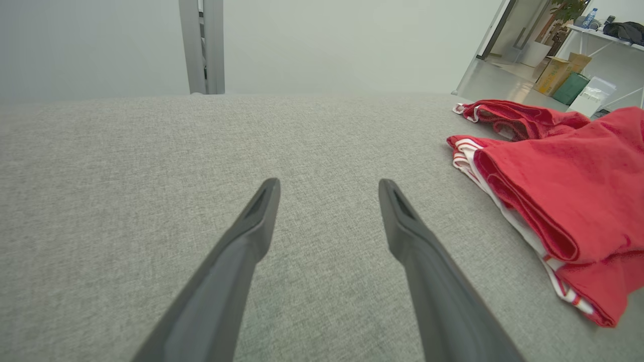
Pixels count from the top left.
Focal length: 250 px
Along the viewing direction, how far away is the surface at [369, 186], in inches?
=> That's 7.8 in.
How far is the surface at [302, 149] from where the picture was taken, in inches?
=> I'd say 8.7 in.
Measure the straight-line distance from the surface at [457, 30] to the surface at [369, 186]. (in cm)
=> ~90.7 cm
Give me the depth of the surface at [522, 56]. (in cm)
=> I'd say 367.6 cm.
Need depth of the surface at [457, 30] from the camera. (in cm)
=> About 82.5 cm from the camera.
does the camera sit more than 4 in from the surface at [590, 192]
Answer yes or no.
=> Yes
